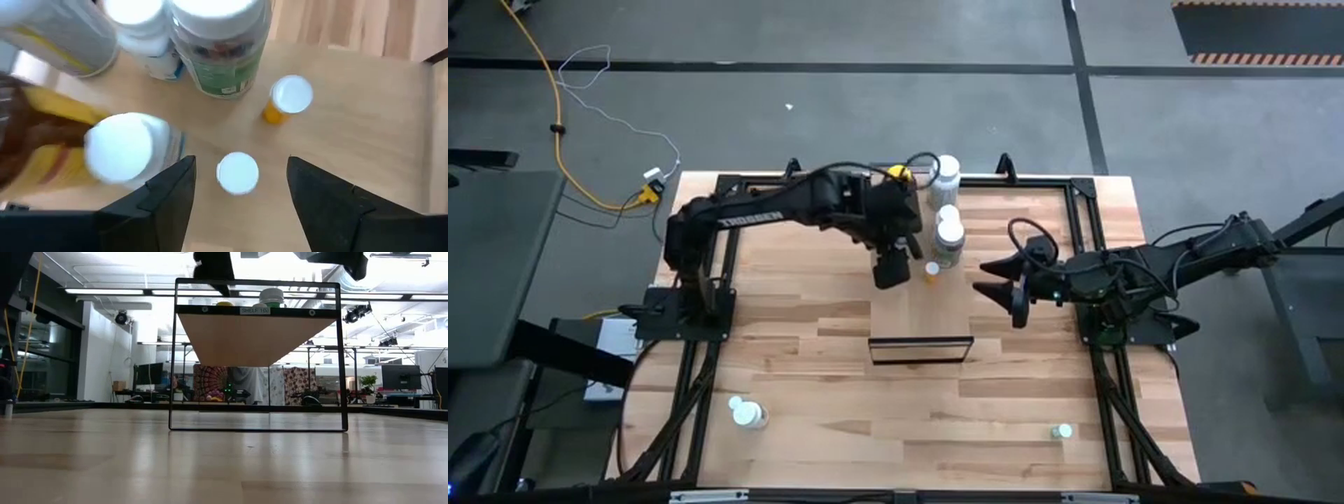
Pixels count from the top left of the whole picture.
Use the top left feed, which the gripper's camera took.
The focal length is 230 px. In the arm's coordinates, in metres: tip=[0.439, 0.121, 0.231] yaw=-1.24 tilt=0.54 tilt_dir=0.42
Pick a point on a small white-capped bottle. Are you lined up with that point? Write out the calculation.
Small white-capped bottle: at (237, 174)
Where the gripper would land: (244, 168)
Offset right in the picture ≈ -0.004 m
Offset up in the picture ≈ -0.004 m
Picture right, in the arm's axes = (cos(yaw), sin(yaw)) = (cos(-1.24), sin(-1.24)) = (0.325, -0.946)
Picture up, in the arm's axes = (-sin(yaw), cos(yaw)) = (0.946, 0.325)
Move = offset right × picture right + offset up × picture up = -0.004 × (0.325, -0.946) + (-0.004) × (0.946, 0.325) = (-0.005, 0.002) m
Target = tip + move = (0.439, 0.121) + (-0.005, 0.002) = (0.434, 0.123) m
Distance to move = √((-0.005)² + 0.002²) = 0.005 m
Lined up (within 0.02 m)? 0.005 < 0.02, so yes
